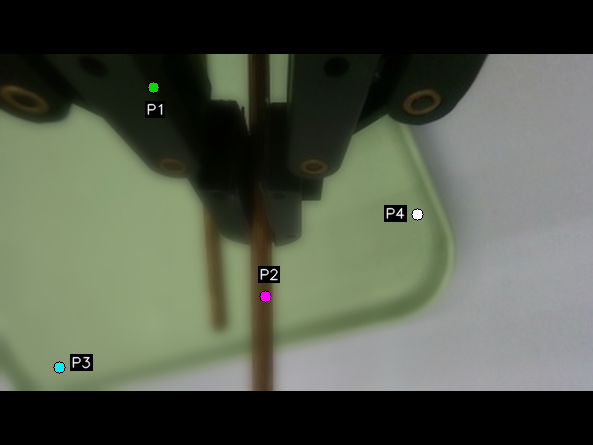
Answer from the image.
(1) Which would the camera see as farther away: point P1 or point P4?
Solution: point P4
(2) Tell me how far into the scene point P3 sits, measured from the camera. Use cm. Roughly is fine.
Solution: 27 centimetres
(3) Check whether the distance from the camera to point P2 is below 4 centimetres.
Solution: nope
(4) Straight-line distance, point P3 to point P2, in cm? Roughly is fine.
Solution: 28 centimetres
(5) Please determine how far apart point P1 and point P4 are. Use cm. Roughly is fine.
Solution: 11 centimetres
